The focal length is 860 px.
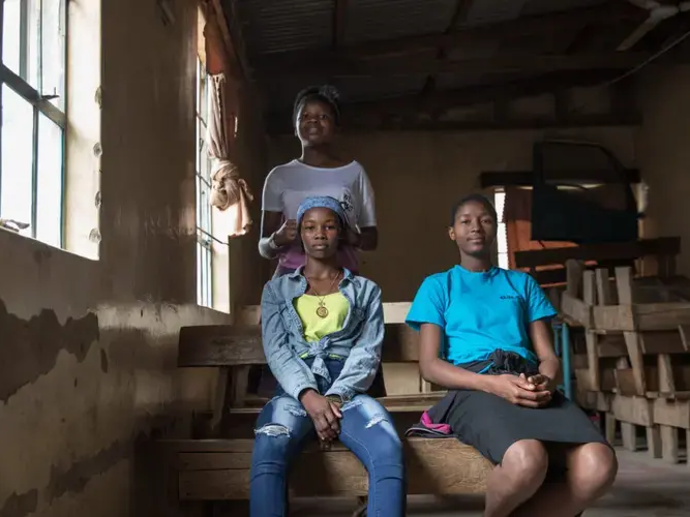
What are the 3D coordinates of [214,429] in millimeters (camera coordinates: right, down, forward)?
(-463, 608, 3075)

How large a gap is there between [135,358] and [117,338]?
0.21m

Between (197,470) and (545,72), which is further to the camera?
(545,72)

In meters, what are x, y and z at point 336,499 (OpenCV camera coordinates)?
(-0.04, 1.08, 3.86)

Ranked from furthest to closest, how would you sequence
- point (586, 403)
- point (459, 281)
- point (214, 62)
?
point (586, 403) → point (214, 62) → point (459, 281)

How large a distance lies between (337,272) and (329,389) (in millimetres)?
426

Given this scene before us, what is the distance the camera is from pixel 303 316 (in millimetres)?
2646

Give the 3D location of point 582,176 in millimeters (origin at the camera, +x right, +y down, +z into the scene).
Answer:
(2665, -921, 9653)

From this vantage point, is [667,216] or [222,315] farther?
[667,216]

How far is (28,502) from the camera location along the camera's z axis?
181 centimetres

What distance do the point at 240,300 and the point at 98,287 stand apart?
407 centimetres

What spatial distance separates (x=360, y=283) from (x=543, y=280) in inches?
226

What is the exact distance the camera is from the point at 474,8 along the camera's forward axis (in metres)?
7.62

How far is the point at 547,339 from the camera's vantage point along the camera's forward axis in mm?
2644

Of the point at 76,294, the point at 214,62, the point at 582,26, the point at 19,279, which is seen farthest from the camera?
the point at 582,26

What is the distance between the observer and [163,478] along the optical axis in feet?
8.41

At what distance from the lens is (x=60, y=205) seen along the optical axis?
240 centimetres

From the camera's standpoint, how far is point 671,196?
29.4 ft

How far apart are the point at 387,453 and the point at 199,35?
3.16 m

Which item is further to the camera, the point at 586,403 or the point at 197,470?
the point at 586,403

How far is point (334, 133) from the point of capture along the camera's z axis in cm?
321

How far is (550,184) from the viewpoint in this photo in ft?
31.6

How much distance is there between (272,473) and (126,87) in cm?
134
